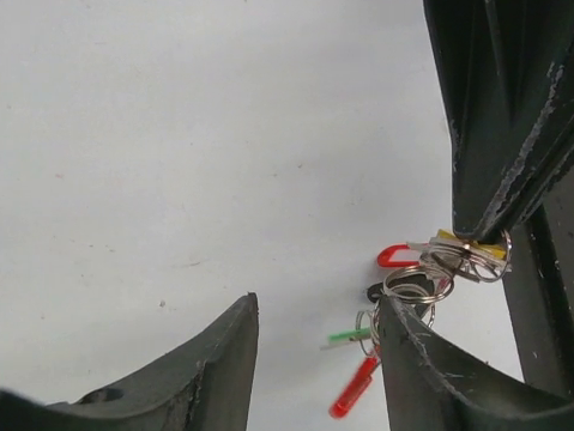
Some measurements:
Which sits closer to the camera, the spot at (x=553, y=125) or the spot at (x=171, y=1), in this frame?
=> Looks like the spot at (x=553, y=125).
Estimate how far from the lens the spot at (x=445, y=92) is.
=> It's about 0.132m away.
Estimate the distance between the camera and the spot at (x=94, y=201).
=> That's 0.372m.
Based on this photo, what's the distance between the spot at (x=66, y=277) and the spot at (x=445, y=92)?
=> My estimate is 0.316m.
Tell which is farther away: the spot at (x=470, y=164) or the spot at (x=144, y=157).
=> The spot at (x=144, y=157) lies farther out.
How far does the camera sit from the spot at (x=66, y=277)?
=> That's 0.356m.
